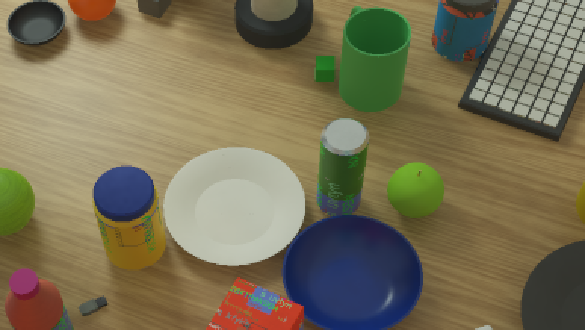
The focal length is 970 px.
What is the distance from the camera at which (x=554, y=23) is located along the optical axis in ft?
4.50

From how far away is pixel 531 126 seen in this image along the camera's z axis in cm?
126.9

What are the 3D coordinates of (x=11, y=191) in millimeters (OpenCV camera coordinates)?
(-335, 30, 1127)

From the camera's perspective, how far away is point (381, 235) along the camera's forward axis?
1159mm

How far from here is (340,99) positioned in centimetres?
130.9

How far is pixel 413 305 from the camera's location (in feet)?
3.59

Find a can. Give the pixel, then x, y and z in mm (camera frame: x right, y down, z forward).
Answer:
(342, 167), at (55, 3, 1110)

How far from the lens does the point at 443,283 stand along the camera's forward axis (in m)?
1.15

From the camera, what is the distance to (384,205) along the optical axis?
3.973 feet

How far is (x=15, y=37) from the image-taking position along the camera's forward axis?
1354 mm

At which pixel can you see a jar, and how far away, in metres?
(466, 14), 1.276 metres

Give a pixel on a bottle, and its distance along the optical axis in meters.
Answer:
(40, 321), 0.980 meters

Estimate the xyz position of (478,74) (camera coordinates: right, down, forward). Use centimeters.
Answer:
(23.9, -11.5, 131.7)
